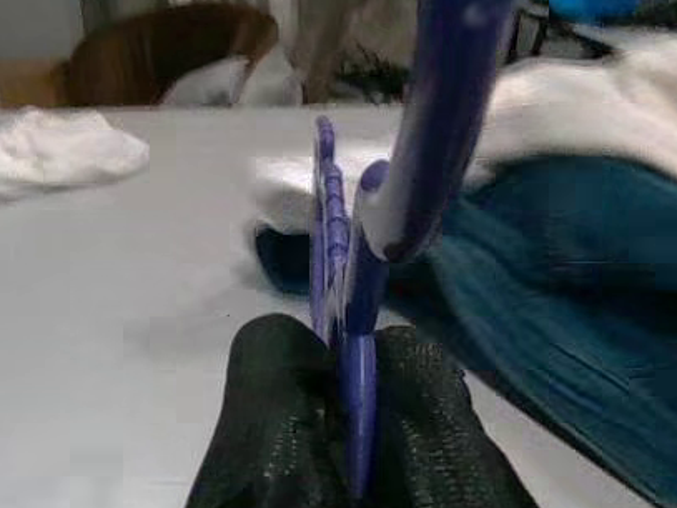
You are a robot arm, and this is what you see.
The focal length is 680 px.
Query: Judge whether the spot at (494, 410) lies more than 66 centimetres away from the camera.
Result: no
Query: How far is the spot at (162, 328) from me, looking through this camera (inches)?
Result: 14.4 inches
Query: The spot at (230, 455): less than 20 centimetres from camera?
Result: yes
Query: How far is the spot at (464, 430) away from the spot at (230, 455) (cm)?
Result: 2.3 centimetres
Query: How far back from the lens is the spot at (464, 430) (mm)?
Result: 68 millimetres
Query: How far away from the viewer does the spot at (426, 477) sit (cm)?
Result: 6.2 centimetres
